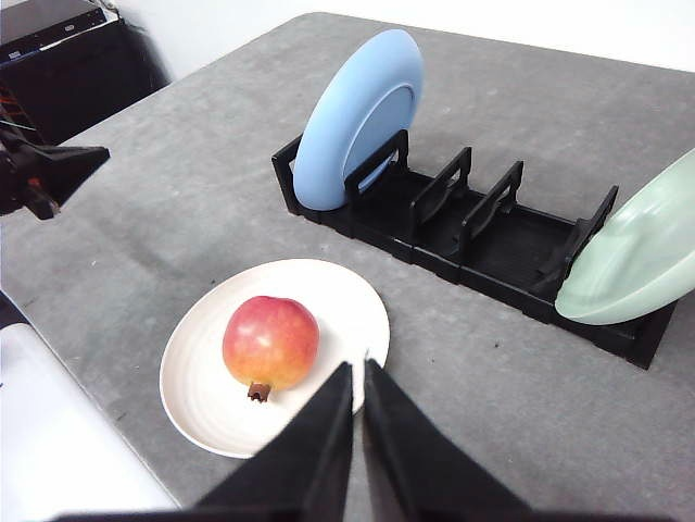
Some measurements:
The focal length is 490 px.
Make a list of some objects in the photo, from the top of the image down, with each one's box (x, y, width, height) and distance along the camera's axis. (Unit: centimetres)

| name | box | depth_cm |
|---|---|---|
| black box | [0, 20, 154, 125] | 146.0 |
| blue plate | [293, 29, 131, 182] | 44.3 |
| black dish rack | [273, 129, 404, 240] | 48.8 |
| light green plate | [555, 149, 140, 176] | 40.6 |
| white plate | [160, 259, 230, 199] | 42.2 |

